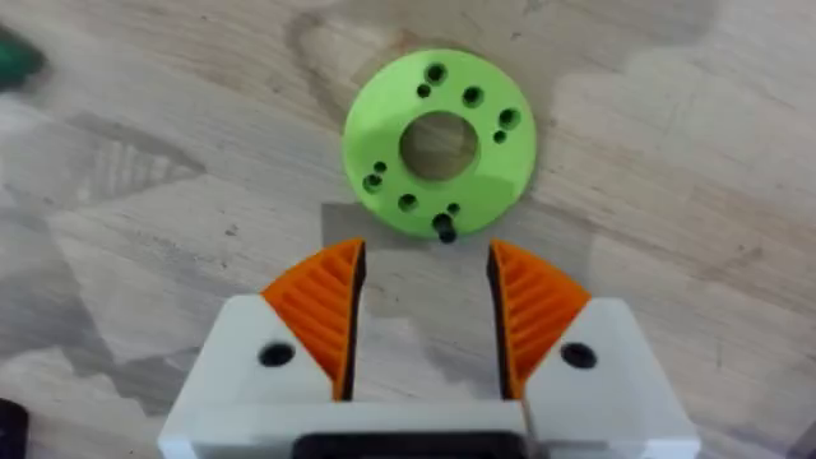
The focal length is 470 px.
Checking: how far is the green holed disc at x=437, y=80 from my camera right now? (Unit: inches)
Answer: 8.1
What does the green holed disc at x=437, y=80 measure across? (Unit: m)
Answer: 0.087
